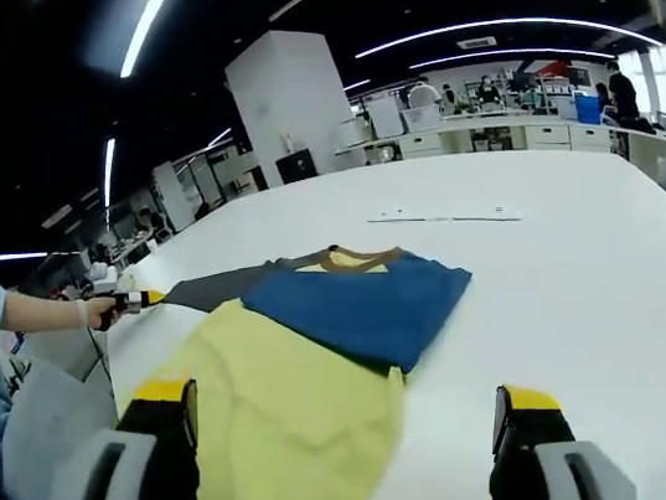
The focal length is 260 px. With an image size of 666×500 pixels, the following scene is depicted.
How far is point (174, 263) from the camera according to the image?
0.826 m

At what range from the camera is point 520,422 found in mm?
56

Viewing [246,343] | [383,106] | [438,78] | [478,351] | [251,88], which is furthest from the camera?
[438,78]

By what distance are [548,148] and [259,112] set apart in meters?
2.927

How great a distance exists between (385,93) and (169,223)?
499.6 centimetres

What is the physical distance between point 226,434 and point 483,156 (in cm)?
96.0

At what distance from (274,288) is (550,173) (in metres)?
0.673

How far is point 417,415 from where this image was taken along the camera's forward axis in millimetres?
156

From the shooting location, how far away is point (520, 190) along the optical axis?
42.7 centimetres

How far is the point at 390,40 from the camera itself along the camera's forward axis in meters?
3.536

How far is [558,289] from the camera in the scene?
194mm

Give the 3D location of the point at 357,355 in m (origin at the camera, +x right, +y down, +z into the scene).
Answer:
(0.022, 0.094, 0.220)

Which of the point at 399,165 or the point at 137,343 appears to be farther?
the point at 399,165

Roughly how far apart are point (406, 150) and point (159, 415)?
2.367 m

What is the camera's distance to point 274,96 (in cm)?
248.0

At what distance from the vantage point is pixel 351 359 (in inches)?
8.77

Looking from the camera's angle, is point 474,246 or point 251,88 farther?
point 251,88

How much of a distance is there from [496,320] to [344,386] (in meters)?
0.151

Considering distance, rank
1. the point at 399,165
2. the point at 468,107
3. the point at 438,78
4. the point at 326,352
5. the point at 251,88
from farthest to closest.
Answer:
the point at 438,78
the point at 468,107
the point at 251,88
the point at 399,165
the point at 326,352

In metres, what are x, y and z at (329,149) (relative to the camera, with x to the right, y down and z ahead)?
(-0.046, -1.109, 2.745)

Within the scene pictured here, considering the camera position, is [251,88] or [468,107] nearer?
[251,88]

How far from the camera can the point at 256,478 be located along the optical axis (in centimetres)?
13.4

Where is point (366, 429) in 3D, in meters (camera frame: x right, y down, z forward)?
(0.023, 0.126, 0.152)
